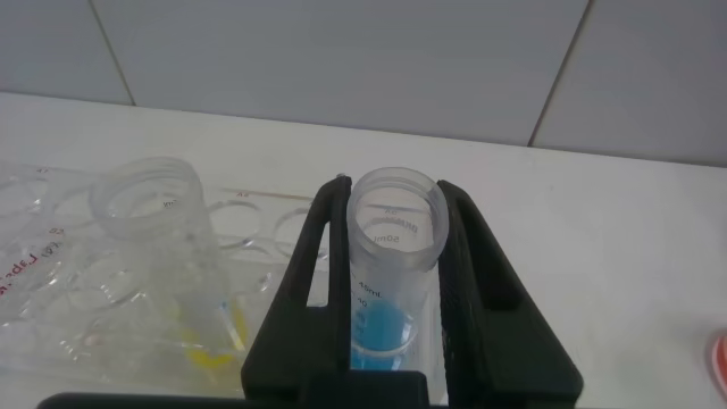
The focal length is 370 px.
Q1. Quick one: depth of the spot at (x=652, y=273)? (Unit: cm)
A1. Somewhere near 24.8 centimetres.

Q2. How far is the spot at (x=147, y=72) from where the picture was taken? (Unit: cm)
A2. 34.4 centimetres or so.

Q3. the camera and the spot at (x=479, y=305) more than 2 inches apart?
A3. Yep

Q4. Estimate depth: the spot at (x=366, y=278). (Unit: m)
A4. It's roughly 0.112 metres from the lens.

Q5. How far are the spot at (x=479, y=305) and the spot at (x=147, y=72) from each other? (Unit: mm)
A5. Straight line: 379 millimetres.

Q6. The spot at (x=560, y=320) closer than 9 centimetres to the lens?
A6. Nope

